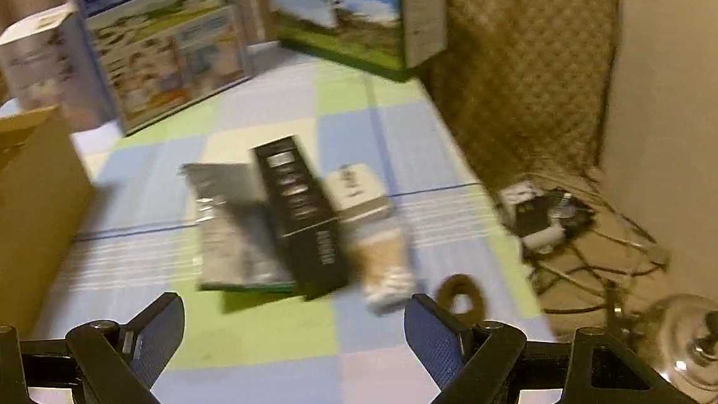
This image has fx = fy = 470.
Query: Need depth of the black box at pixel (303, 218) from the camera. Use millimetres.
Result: 350 millimetres
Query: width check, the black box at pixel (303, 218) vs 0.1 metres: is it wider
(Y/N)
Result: N
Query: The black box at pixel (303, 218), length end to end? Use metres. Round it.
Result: 0.15 metres
